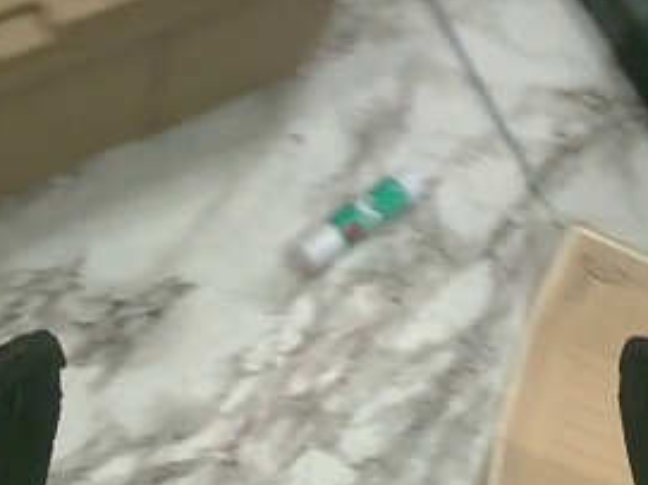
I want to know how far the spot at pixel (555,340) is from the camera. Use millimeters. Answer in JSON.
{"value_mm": 518}
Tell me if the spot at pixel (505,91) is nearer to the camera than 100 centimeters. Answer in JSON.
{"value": true}
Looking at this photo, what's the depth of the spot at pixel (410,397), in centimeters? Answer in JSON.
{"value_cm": 48.6}
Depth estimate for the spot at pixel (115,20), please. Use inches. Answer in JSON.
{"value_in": 12.9}
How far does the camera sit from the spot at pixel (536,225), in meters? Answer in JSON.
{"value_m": 0.544}
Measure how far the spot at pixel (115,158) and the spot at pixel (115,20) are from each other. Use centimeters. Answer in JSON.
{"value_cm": 18.0}
